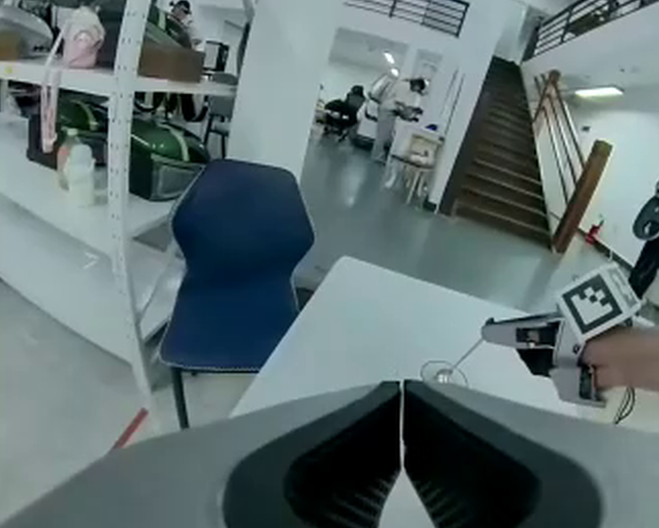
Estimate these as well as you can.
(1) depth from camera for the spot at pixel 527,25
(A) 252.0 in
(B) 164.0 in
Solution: B
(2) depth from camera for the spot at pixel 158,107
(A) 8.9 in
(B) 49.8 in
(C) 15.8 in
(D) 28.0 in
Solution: B
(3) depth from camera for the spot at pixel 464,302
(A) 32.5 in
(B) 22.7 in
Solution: A
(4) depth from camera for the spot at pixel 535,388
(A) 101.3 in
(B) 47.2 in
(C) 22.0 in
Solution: C
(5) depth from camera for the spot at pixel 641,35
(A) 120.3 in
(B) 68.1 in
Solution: B
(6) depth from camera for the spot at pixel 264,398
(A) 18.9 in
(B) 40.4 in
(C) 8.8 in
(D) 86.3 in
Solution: A
